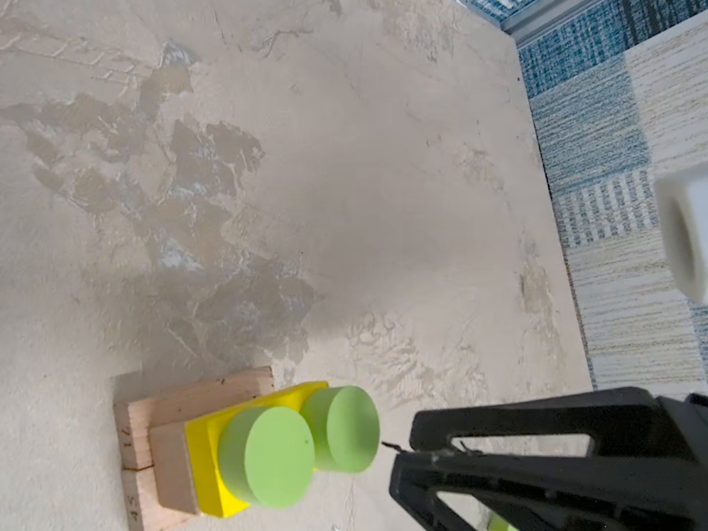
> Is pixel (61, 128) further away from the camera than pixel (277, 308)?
No.
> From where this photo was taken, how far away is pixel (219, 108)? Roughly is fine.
About 262 millimeters.
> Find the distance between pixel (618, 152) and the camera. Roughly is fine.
About 654 millimeters.
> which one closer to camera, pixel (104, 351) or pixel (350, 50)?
Pixel (104, 351).
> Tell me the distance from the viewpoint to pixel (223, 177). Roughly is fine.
About 253 millimeters.
